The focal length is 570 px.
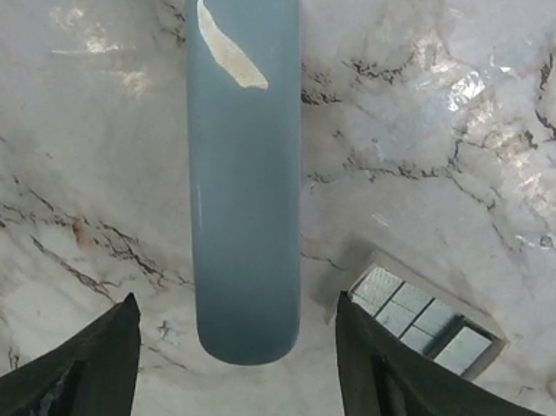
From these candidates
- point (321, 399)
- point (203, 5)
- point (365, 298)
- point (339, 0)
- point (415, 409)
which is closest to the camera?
point (415, 409)

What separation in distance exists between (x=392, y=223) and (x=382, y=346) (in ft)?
0.30

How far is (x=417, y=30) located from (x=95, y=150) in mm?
108

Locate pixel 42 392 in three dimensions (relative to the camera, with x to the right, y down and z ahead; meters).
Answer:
(-0.036, 0.028, 0.083)

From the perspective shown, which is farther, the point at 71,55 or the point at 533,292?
the point at 533,292

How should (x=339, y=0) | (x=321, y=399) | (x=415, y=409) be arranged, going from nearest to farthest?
(x=415, y=409), (x=339, y=0), (x=321, y=399)

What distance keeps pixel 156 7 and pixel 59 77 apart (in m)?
0.04

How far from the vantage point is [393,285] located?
0.19m

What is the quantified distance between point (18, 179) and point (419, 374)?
0.507 ft

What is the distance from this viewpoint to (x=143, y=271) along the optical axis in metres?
0.20

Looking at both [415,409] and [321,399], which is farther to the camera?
[321,399]

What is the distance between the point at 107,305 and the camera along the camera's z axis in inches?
8.20

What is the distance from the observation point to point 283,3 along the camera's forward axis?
135 mm

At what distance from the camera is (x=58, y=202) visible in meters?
0.19

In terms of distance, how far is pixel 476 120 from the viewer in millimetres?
181

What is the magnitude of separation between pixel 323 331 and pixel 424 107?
8.8 cm

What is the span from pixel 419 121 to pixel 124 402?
120 mm

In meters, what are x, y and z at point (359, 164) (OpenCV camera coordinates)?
(0.026, -0.014, 0.187)

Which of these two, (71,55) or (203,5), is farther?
(71,55)

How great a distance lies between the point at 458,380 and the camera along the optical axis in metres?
0.09

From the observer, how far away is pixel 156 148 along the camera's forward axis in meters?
0.19

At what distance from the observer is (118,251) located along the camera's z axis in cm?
20.0

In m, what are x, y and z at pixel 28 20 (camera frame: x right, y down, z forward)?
(-0.076, -0.057, 0.173)
